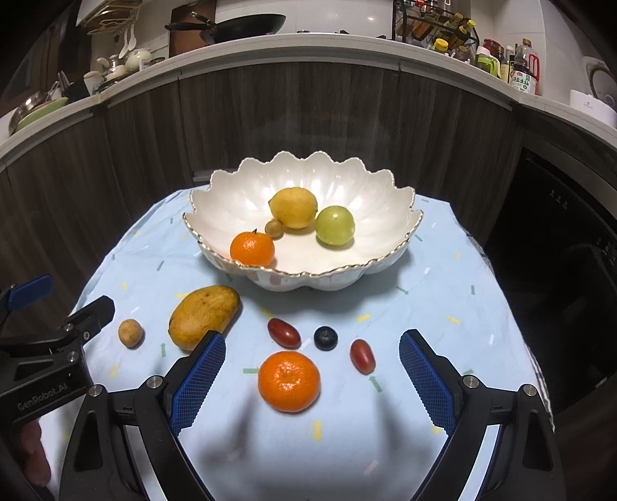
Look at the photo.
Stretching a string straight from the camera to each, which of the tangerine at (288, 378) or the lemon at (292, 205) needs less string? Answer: the tangerine
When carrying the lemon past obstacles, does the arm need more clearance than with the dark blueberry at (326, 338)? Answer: yes
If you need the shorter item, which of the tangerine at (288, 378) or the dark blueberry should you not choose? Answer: the tangerine
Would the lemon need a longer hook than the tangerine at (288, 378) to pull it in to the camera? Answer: yes
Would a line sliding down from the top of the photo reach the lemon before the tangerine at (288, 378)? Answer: yes
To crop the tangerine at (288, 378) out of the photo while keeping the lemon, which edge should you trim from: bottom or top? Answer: bottom
